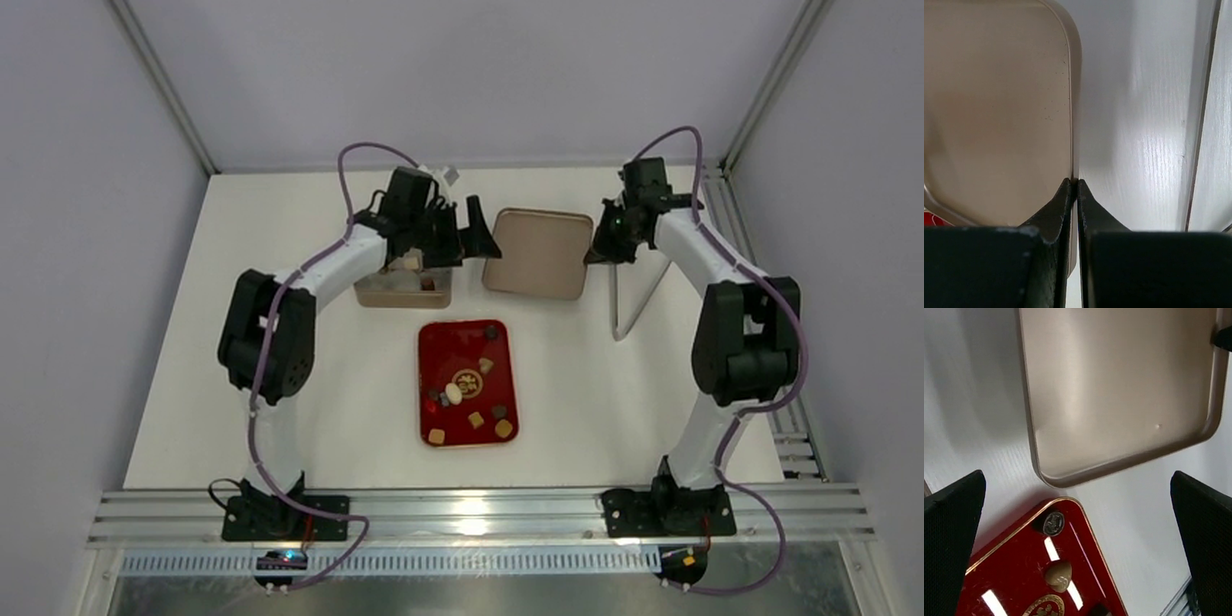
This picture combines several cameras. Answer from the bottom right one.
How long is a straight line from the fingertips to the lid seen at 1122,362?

4.1 inches

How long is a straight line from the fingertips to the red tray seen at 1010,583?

6.7 inches

